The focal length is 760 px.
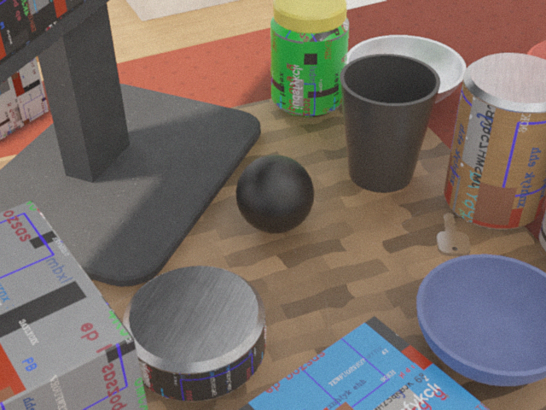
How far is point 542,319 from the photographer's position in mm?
479

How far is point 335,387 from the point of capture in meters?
0.435

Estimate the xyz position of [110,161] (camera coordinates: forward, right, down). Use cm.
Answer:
(61.0, -12.9, -3.4)

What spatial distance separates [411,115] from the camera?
54.1 cm

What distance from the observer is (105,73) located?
1.877ft

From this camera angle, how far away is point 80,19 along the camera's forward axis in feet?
1.676

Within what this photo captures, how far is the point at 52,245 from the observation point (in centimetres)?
30.3

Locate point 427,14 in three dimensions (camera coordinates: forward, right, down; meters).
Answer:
(0.833, 0.169, -0.208)

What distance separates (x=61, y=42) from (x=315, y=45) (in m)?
0.208

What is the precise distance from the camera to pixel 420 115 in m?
0.545

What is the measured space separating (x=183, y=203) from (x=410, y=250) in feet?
0.561

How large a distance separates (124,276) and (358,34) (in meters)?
0.409

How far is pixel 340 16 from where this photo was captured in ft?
2.049

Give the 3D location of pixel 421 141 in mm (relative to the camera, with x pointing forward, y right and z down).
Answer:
(575, 112, -48)

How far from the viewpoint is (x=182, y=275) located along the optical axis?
481 millimetres

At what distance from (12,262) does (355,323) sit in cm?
25.7
